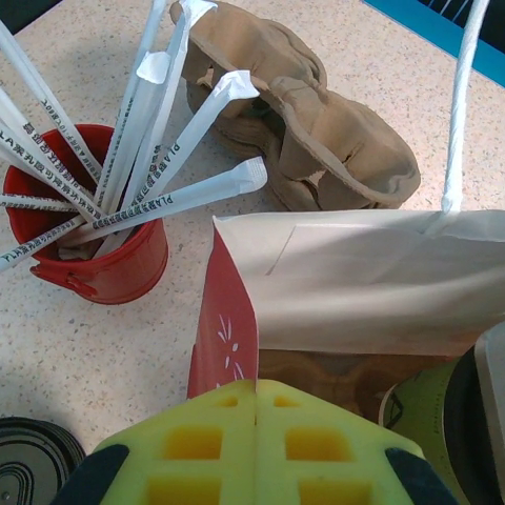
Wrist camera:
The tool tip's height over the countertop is 25.0cm.
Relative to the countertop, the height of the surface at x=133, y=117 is 14.5cm.
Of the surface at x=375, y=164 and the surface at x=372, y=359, the surface at x=375, y=164 is higher.
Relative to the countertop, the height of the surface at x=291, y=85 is 12.2cm.
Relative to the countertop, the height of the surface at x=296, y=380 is 4.1cm.
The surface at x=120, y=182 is 9.2cm above the countertop.
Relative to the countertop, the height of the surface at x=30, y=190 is 10.3cm.
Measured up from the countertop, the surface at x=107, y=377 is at 0.0cm.
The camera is 34.9cm above the countertop.
